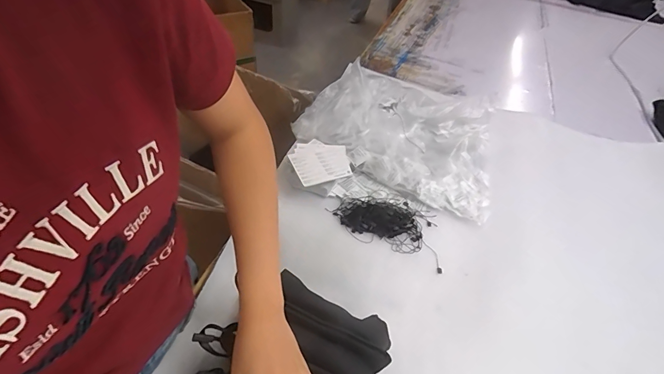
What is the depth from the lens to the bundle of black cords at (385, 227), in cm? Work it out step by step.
Opposite edges: (330, 210), (437, 254)
Physical span across the view ~ 21.9 cm
Apparent span = sqrt((437 - 330)**2 + (254 - 210)**2) = 116 px
Focal length ~ 370 px
Depth = focal length * physical span / apparent span = 370 * 21.9 / 116 = 69.9 cm
